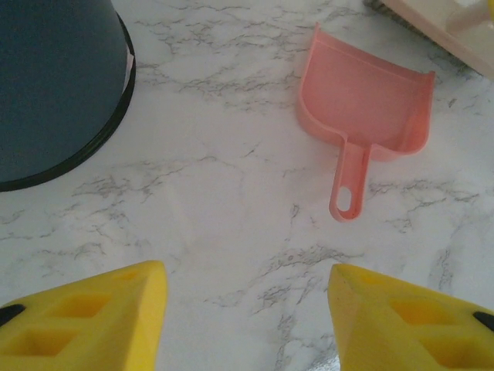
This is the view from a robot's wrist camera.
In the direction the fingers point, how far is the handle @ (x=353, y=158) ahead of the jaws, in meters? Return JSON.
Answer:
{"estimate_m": 0.194}
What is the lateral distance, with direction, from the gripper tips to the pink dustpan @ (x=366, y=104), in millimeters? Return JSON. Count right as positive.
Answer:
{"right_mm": 124}
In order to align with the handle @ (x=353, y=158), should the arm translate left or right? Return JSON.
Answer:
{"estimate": "right"}
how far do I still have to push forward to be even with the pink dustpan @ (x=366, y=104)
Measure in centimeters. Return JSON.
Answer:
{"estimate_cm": 25.7}
